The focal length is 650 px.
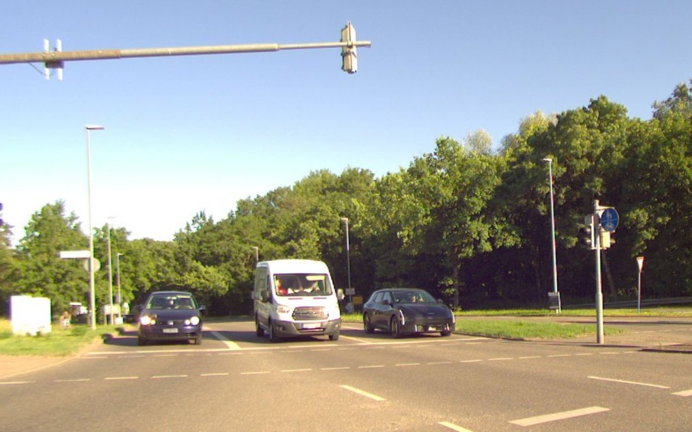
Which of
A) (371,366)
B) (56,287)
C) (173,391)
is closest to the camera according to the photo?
(173,391)

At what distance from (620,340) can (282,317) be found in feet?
29.7

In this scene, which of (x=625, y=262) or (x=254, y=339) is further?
(x=625, y=262)

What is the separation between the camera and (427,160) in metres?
44.2

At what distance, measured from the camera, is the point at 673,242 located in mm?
36991

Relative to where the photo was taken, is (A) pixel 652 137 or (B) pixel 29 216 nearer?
(A) pixel 652 137

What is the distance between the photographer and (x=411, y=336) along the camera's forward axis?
19.3 meters

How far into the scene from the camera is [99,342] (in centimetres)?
1895

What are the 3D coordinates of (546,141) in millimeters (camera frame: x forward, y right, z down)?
(42103, 13272, -4732)

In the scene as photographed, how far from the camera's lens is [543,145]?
140ft

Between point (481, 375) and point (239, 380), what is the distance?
3.67m

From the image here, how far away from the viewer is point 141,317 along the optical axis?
59.4ft

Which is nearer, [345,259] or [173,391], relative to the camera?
[173,391]

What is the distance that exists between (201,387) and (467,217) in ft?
107

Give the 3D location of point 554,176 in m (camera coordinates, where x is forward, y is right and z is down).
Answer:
(43.92, 14.40, -2.65)

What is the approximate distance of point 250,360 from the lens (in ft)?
43.3

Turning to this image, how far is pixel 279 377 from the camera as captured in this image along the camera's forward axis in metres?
10.2

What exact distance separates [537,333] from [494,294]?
131ft

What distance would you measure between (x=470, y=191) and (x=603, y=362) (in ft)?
106

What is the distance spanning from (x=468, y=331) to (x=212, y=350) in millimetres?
8353

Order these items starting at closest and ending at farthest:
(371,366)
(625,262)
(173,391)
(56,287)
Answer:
(173,391)
(371,366)
(625,262)
(56,287)

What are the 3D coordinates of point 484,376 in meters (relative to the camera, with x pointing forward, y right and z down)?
(9.77, 2.15, 2.39)

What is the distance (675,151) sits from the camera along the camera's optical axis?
113 ft
